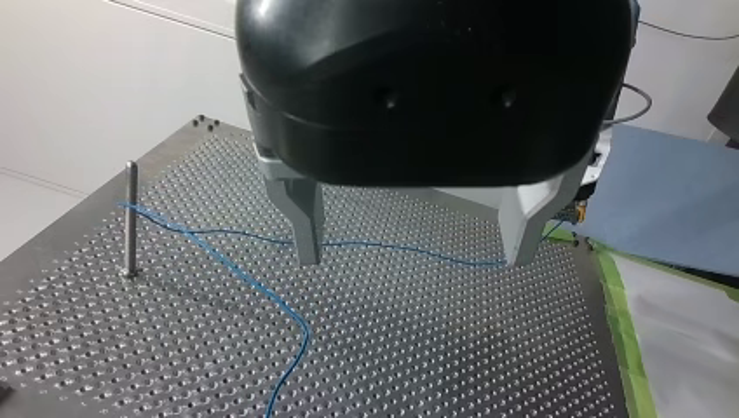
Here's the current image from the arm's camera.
Q: Quick one: depth of pixel column 518, row 272 in inches? Answer in a sentence.
A: Pixel column 518, row 272 has a depth from the camera of 35 inches.
Q: In terms of distance to the camera, which is greater: pixel column 30, row 159 or pixel column 135, row 384? Answer in a sentence.
A: Of the pair pixel column 30, row 159 and pixel column 135, row 384, the one farther out is pixel column 30, row 159.
Q: Depth of pixel column 314, row 314 from the viewer in inches? Answer in a sentence.
A: From where the picture was taken, pixel column 314, row 314 is about 27 inches away.
